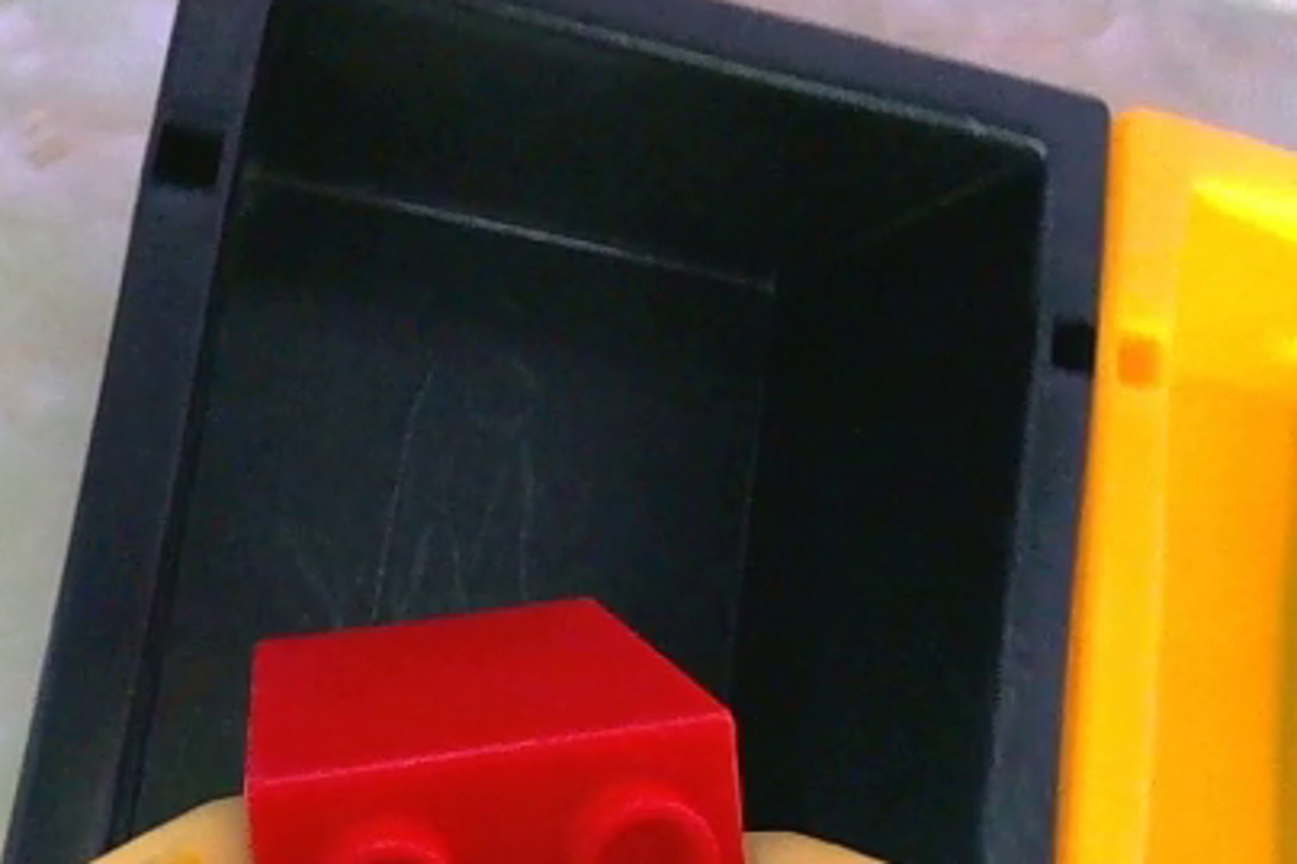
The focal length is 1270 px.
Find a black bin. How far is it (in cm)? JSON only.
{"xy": [553, 277], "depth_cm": 22.5}
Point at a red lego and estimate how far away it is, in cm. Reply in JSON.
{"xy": [496, 820], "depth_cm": 7.8}
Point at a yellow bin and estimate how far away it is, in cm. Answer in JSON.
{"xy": [1295, 733], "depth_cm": 24.9}
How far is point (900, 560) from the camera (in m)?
0.180
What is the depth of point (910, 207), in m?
0.189
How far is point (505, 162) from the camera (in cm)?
19.6
